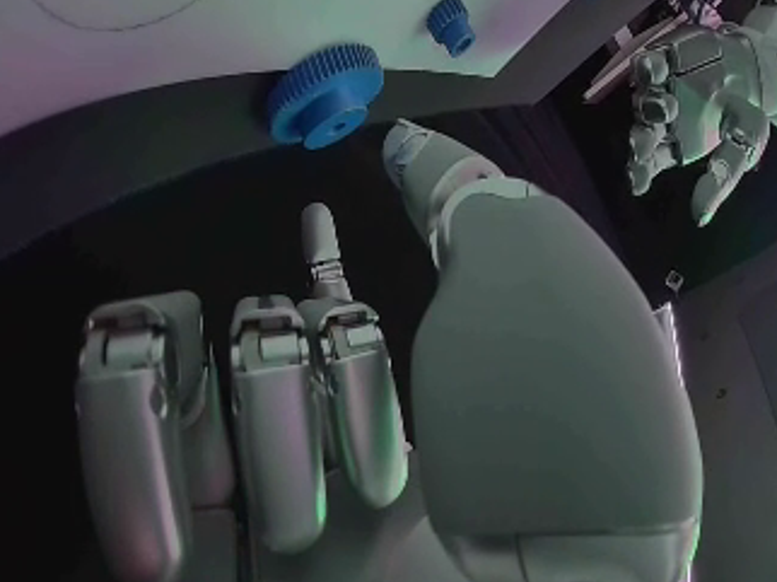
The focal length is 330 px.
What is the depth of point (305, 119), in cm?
14.3
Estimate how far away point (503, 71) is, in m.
0.318
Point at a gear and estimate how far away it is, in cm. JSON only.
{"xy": [324, 92], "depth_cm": 13.8}
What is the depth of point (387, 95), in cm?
21.9
